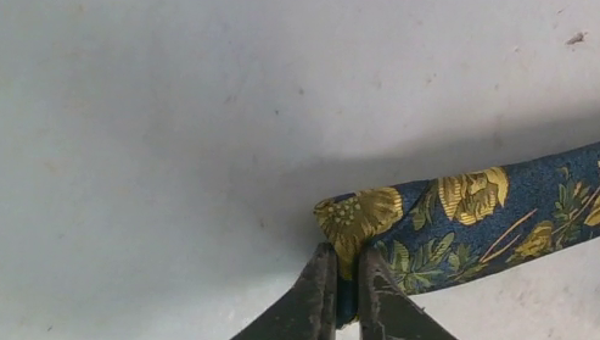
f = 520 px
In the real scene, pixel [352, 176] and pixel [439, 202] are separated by 2.7 centimeters, point to point.
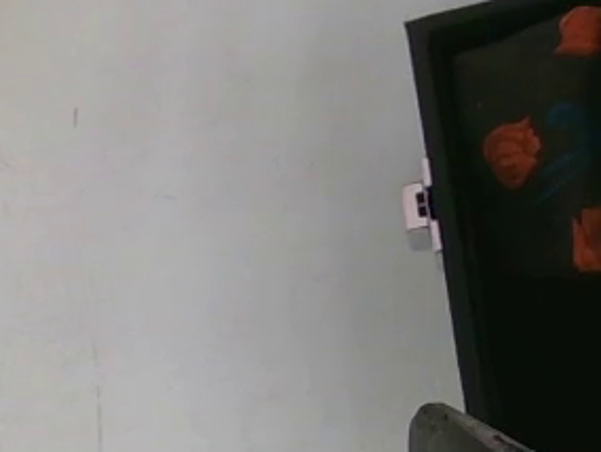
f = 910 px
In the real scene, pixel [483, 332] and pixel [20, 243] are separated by 22.1 centimeters, point to point.
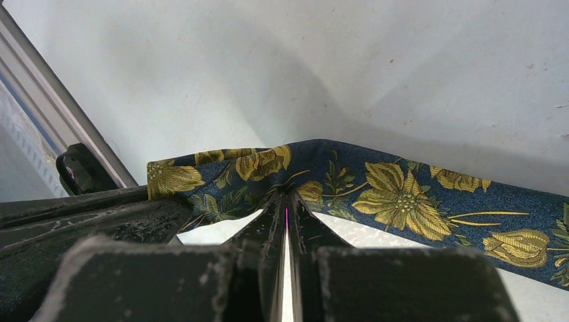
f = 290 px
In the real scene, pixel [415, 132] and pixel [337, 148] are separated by 3.6 centimeters, point to point.
